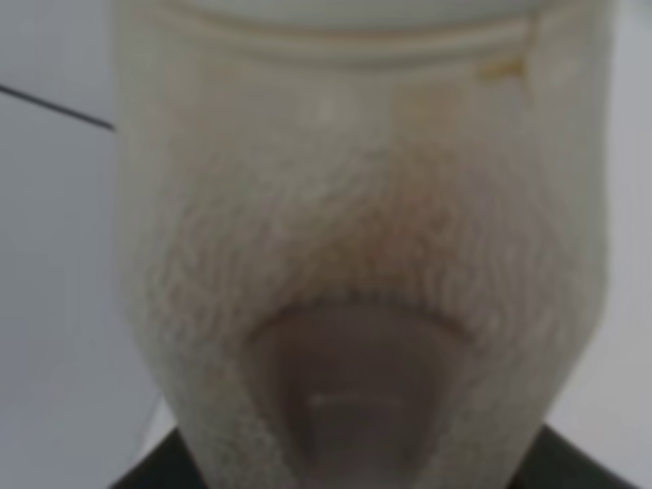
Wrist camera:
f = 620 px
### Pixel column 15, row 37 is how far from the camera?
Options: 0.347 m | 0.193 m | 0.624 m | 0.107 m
0.347 m

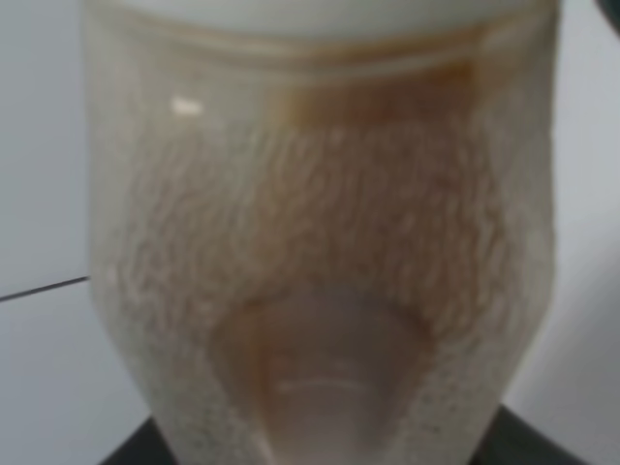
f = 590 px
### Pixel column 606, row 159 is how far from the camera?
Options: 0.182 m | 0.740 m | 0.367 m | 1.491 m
0.182 m

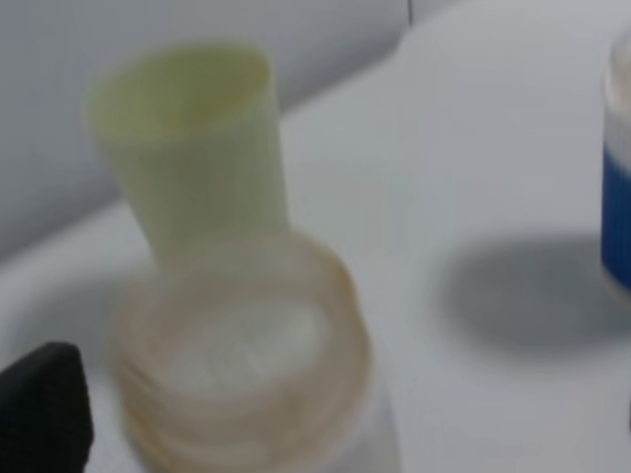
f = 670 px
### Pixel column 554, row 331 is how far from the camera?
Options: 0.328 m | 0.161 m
0.328 m

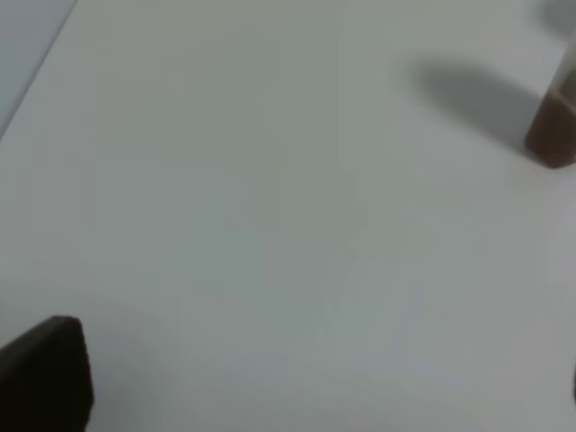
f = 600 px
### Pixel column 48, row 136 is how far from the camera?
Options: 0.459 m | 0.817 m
0.459 m

